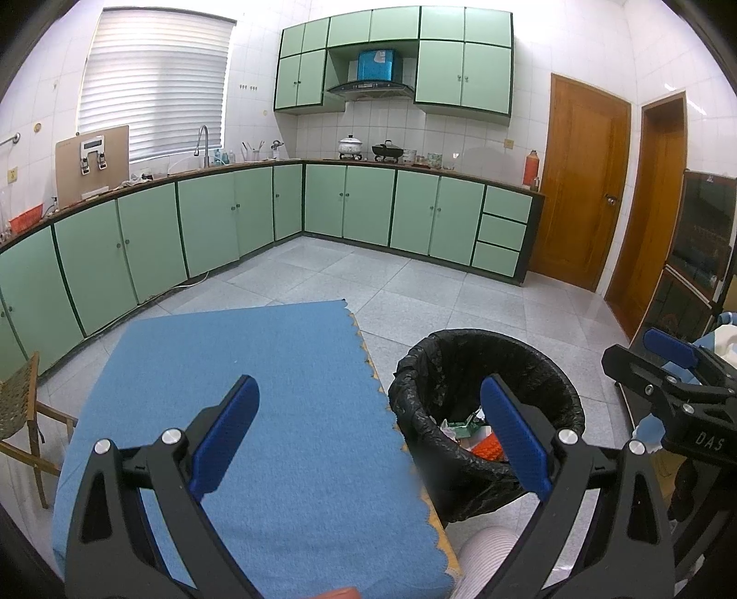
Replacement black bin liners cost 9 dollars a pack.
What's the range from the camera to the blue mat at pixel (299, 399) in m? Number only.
0.40

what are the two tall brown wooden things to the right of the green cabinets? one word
Doors

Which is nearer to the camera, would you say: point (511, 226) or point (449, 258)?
point (511, 226)

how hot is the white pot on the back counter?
I can't tell its temperature from a photo.

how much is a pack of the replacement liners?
A pack costs 9 dollars.

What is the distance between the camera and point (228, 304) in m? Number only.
1.57

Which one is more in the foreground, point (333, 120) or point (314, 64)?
point (314, 64)

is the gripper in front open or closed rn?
It's open.

